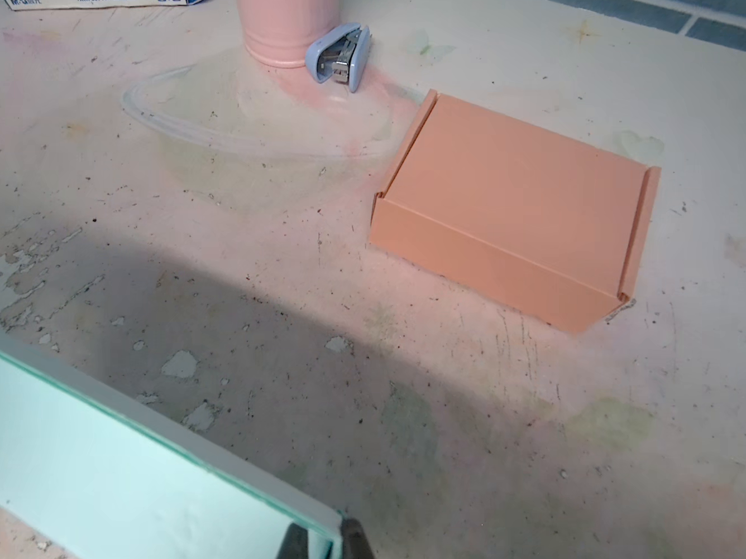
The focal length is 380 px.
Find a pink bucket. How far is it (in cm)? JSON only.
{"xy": [288, 5], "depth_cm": 30.4}
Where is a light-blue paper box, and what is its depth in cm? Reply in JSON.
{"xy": [165, 511], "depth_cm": 11.4}
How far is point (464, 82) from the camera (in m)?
0.34
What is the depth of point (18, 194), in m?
0.30
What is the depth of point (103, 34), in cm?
37.3
